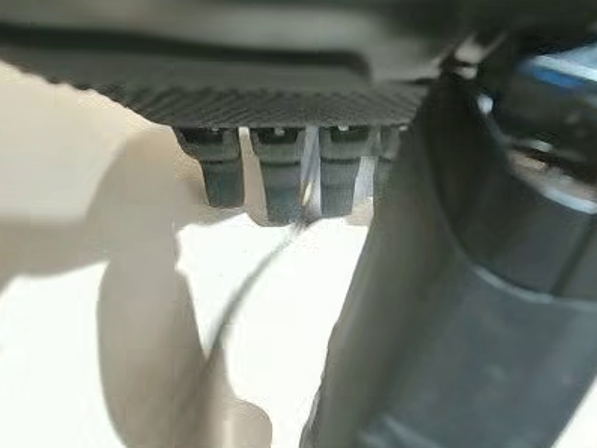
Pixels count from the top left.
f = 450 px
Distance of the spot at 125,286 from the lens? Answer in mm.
156 mm, roughly.
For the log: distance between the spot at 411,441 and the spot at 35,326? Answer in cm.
Just about 12.7 cm.
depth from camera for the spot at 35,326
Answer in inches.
5.8 in from the camera.
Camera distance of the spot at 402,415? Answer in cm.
The spot at 402,415 sits about 6.1 cm away.
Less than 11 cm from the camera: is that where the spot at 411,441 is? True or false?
true
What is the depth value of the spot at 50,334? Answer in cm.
14.7 cm, roughly.
